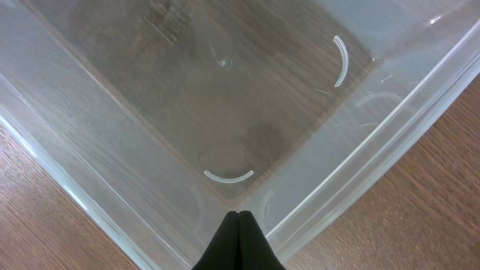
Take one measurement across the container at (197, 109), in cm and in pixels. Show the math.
Real span ≈ 33.4 cm
Edges: (15, 134), (421, 134)
Span in pixels = 421 - 15 = 406 px
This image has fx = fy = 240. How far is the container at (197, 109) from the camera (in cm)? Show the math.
Distance from the camera = focal length · real span / span in pixels = 240 · 33.4 / 406 = 19.7 cm
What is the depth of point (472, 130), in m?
0.182
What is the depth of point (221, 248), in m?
0.064
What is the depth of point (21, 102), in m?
0.209
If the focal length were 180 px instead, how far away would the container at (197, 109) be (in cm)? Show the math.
Distance from the camera = focal length · real span / span in pixels = 180 · 33.4 / 406 = 14.8 cm
